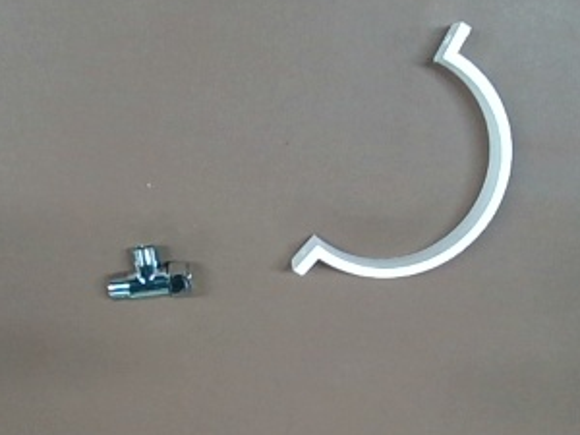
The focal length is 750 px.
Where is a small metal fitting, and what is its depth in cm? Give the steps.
Location: (159, 279)
Endpoints: (149, 246), (149, 296)
Size in the image = 296 − 246 = 50 px
Physical size ≈ 3.6 cm
Distance = focal length × physical size ÷ size in the image = 750 × 3.6 ÷ 50 = 54.0 cm
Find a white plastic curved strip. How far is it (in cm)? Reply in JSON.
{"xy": [463, 234], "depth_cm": 50.7}
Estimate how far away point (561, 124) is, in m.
0.503
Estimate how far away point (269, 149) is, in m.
0.518
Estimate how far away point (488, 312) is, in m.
0.536
